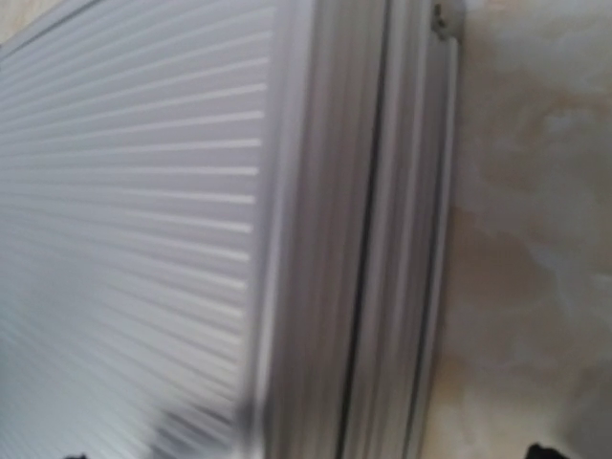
more distant of the spot at pixel (557, 129) / the spot at pixel (251, 289) = spot at pixel (557, 129)
camera range to the spot at pixel (472, 248) (mm) = 120
more distant of the spot at pixel (519, 31) / the spot at pixel (225, 189) = spot at pixel (519, 31)
camera depth of the spot at pixel (178, 380) (mm) = 91
the spot at pixel (251, 289) ↔ the spot at pixel (519, 31) distance (mm) = 96
the spot at pixel (577, 245) depth (mm) = 104
